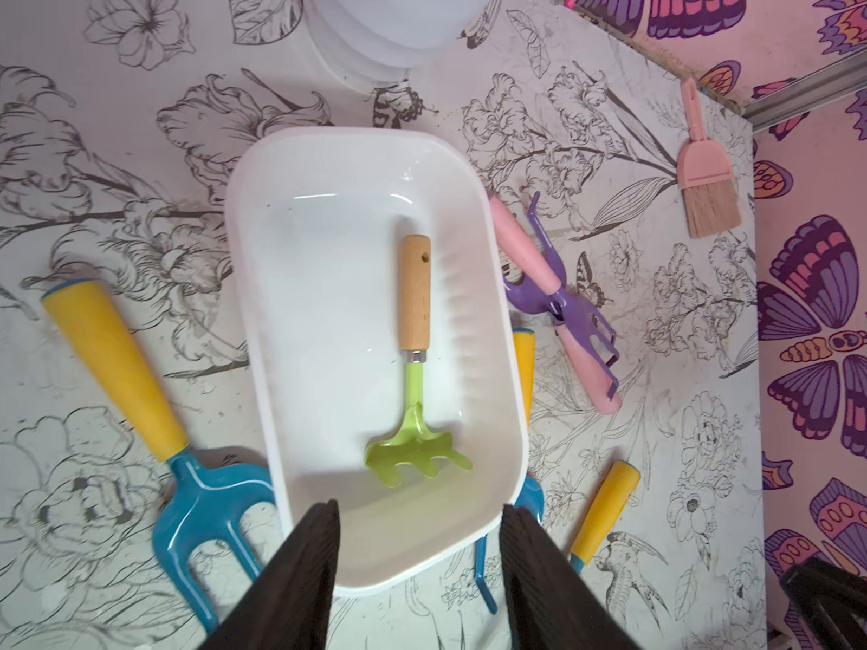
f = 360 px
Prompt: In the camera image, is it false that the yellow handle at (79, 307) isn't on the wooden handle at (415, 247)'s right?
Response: no

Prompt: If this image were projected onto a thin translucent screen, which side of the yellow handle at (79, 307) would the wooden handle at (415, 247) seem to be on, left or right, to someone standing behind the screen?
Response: left

